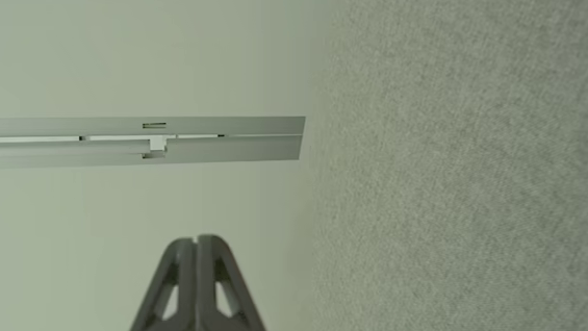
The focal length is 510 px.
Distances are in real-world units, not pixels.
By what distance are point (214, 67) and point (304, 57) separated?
127 mm

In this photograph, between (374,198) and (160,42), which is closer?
(374,198)

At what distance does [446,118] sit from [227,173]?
1.986ft

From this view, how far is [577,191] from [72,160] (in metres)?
0.704

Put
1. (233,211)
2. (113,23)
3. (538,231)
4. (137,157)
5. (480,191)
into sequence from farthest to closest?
(233,211) → (137,157) → (113,23) → (480,191) → (538,231)

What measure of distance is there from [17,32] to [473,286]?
0.661 meters

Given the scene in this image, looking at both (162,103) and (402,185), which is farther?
(162,103)

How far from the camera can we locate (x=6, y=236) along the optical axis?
0.766m

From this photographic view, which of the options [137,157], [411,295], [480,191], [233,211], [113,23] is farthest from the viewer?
[233,211]

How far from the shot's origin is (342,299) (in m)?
0.342

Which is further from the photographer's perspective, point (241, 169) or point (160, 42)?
point (241, 169)

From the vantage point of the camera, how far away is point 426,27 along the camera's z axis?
0.263m

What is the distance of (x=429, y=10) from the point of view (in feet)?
0.862

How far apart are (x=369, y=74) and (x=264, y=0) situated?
17.28 inches

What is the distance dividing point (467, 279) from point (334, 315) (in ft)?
0.494

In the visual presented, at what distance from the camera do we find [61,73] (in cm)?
69.2

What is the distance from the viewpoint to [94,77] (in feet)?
2.317

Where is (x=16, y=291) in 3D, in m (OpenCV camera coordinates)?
(-0.482, 0.221, 0.812)

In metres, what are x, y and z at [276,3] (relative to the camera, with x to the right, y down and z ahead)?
(-0.027, -0.217, 0.725)

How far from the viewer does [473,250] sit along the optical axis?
8.67 inches

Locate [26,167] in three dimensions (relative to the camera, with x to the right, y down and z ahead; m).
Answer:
(-0.404, -0.001, 0.724)

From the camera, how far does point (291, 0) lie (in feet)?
2.387

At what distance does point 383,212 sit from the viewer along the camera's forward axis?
29.5 cm
